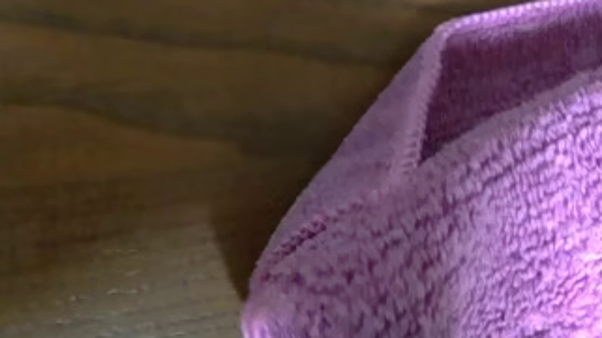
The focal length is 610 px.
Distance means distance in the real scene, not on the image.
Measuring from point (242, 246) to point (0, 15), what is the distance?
6.4 centimetres

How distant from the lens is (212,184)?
13.4 centimetres

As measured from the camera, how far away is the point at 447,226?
9.7 centimetres

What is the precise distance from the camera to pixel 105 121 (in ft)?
0.417

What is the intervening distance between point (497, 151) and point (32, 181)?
3.42 inches

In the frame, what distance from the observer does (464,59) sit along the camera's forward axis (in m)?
0.147

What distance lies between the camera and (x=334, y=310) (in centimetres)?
8.7

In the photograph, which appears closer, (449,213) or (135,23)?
(449,213)

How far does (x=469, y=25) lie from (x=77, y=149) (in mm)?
94

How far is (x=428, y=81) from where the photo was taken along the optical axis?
142 mm

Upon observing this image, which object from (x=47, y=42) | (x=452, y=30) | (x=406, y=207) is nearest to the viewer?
(x=406, y=207)

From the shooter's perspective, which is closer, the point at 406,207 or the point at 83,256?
the point at 406,207

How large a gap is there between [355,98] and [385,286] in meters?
0.064

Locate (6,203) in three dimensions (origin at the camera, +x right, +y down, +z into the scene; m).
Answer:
(-0.054, 0.006, 0.122)

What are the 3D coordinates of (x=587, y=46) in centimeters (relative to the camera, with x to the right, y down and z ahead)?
(7.8, -3.4, 15.7)

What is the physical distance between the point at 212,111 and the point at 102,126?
0.071 ft

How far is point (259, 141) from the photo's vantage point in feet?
0.450

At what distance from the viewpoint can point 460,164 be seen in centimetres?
10.2

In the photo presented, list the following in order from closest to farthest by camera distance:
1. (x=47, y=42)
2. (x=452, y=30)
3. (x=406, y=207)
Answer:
(x=406, y=207), (x=47, y=42), (x=452, y=30)

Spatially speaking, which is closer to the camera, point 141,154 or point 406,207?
point 406,207

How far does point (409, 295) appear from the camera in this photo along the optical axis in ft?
0.297

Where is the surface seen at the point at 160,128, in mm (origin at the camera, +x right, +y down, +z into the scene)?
(-28, -8, 130)

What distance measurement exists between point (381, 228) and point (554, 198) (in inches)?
1.42
